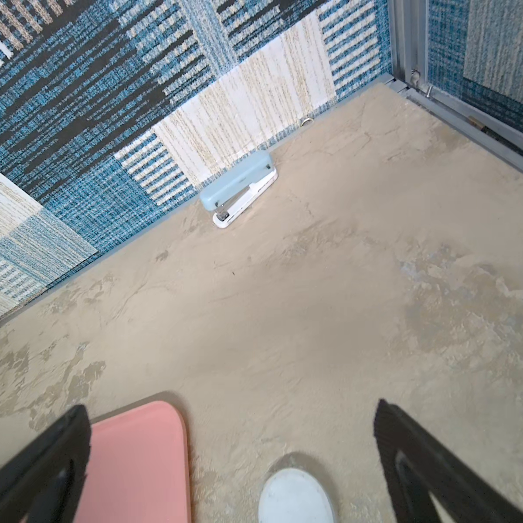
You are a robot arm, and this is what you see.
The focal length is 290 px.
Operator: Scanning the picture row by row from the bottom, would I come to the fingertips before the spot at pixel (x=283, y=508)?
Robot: No.
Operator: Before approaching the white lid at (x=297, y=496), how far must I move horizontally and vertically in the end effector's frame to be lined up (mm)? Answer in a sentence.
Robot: The in-plane displacement from the gripper axis to the white lid at (x=297, y=496) amounts to 44 mm to the right and 147 mm down.
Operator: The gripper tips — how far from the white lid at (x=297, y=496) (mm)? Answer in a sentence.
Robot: The distance from the fingertips to the white lid at (x=297, y=496) is 163 mm.
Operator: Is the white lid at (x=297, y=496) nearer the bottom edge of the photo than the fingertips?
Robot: Yes.
